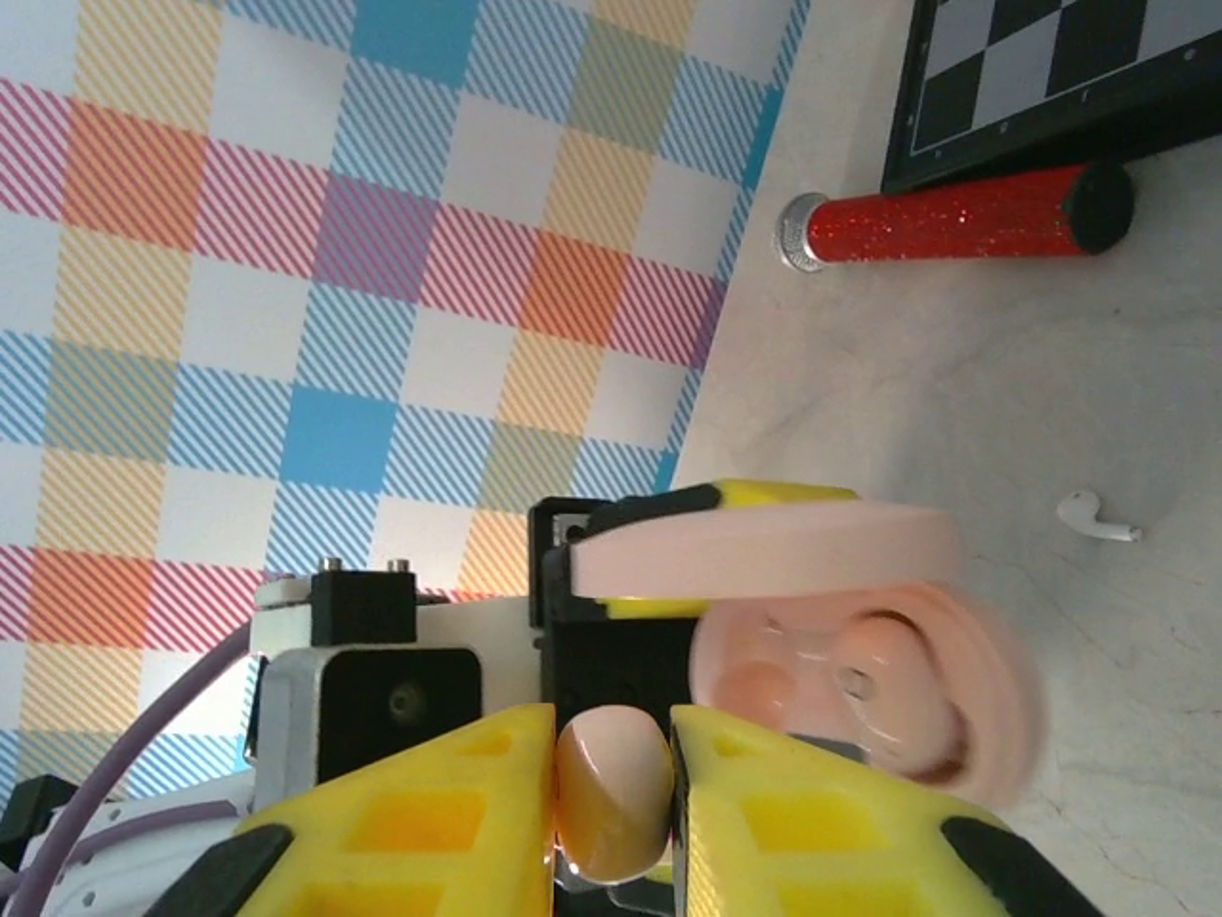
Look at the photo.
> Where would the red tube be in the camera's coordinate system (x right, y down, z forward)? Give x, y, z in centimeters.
(19.8, -10.5, 31.0)
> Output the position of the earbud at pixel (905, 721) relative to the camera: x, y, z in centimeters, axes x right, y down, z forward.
(4.1, 3.5, 10.2)
